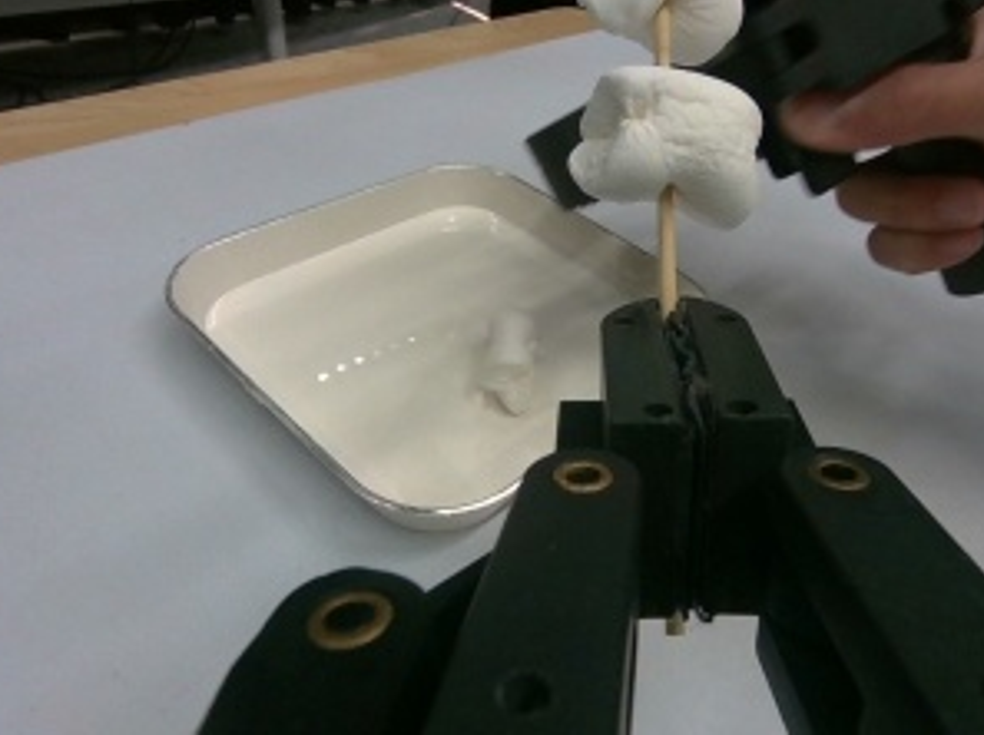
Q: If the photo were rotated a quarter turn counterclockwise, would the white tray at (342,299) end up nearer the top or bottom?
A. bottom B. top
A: A
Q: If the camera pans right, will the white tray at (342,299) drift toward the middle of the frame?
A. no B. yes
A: A
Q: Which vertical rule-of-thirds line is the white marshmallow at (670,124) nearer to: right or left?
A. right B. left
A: A
